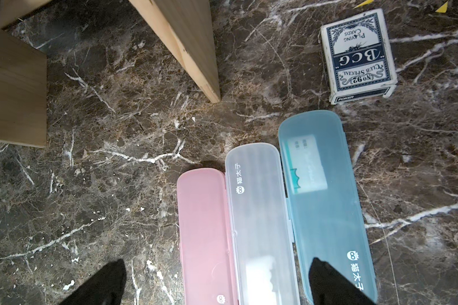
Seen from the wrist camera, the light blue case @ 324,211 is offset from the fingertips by 12.8 cm to the right.
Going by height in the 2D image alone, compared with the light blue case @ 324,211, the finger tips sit lower.
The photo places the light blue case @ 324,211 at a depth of 22.7 cm.
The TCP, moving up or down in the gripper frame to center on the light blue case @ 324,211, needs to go 6.4 cm down.
